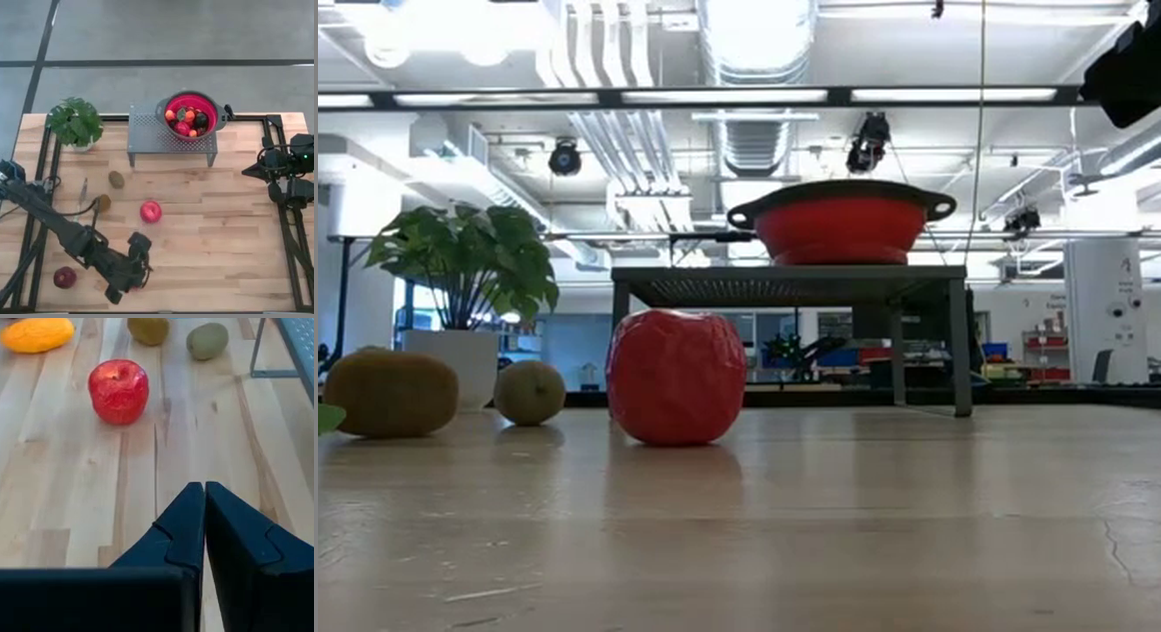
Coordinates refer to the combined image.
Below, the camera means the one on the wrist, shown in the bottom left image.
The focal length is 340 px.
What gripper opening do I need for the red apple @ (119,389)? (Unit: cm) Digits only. 7.0
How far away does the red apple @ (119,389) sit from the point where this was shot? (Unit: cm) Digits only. 39.8
